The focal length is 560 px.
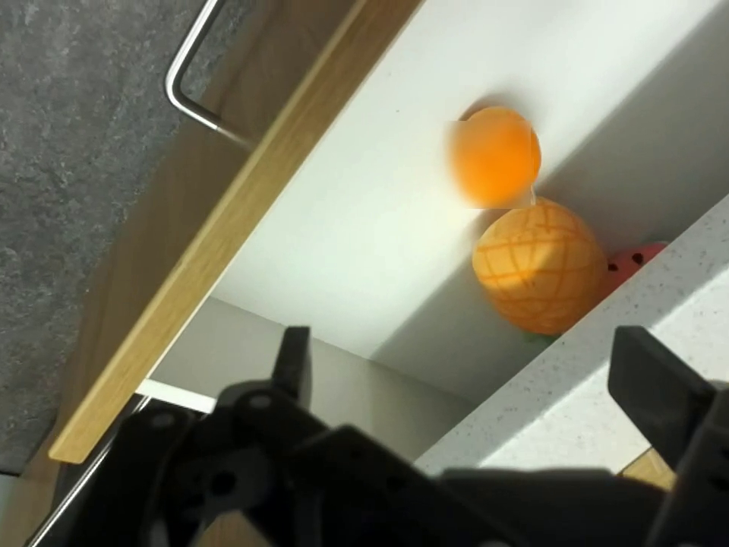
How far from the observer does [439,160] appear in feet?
1.181

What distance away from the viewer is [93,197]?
1107 mm

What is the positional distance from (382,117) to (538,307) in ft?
0.494

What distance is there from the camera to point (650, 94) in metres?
0.358

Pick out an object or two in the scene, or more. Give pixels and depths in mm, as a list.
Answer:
- open drawer [349, 235]: 382 mm
- smooth orange ball [497, 156]: 321 mm
- metal handle [173, 78]: 283 mm
- larger orange crosshatched fruit toy [538, 266]: 341 mm

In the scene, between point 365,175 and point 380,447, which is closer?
point 380,447

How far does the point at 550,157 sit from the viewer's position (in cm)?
37.5

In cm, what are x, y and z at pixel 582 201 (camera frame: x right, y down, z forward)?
(15.3, -5.0, 39.4)

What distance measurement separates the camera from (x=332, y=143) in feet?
1.110

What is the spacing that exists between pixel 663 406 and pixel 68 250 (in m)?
1.253

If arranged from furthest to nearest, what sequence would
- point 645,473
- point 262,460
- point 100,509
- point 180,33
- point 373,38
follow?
point 180,33 → point 645,473 → point 373,38 → point 262,460 → point 100,509

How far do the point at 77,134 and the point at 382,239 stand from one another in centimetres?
86.9

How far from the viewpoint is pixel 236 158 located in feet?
0.730

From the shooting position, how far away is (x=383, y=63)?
1.030 feet

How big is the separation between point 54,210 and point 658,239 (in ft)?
3.591

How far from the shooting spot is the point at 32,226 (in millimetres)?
1118

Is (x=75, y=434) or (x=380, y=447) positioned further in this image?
(x=75, y=434)

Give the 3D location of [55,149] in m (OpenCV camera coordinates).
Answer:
(-0.579, -0.233, 1.033)
